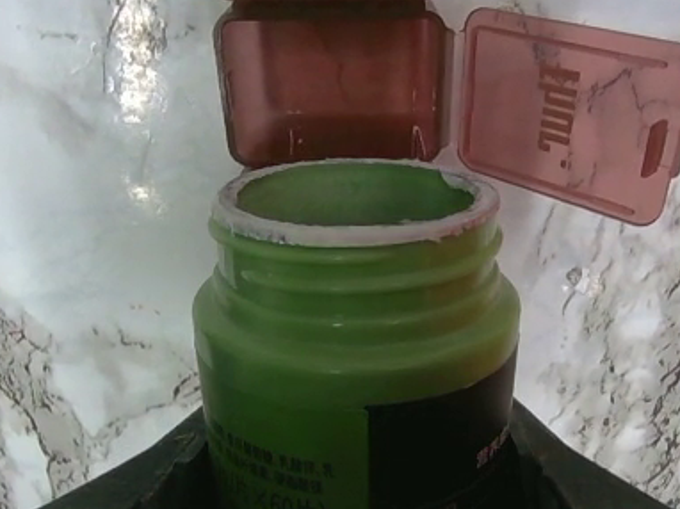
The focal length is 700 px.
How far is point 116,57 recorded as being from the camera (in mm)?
144

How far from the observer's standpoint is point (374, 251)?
0.082m

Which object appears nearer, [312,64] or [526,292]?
[312,64]

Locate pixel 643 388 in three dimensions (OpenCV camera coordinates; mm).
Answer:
(83, 37, 183)

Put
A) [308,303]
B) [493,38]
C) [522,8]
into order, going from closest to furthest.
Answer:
[308,303] → [493,38] → [522,8]

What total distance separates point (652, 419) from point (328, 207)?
12.8cm

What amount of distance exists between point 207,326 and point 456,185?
4.2cm

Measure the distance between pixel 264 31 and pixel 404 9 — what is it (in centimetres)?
2.3

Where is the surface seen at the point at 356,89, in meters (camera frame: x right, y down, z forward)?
(0.003, -0.028, 0.124)

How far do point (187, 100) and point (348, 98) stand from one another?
40 mm

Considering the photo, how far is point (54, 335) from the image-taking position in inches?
7.03

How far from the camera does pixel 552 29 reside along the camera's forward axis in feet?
0.345

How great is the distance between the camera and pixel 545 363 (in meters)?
0.179

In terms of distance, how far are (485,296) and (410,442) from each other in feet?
0.070

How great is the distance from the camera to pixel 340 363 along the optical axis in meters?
0.084

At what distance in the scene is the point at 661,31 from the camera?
0.136 meters

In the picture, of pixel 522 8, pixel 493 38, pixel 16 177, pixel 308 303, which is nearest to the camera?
pixel 308 303

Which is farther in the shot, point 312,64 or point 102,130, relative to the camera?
point 102,130

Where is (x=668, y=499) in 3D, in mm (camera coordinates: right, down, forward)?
(102, 76, 205)

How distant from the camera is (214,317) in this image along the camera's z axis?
94mm

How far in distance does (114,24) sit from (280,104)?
4.0 cm

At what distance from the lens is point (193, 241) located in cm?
16.4
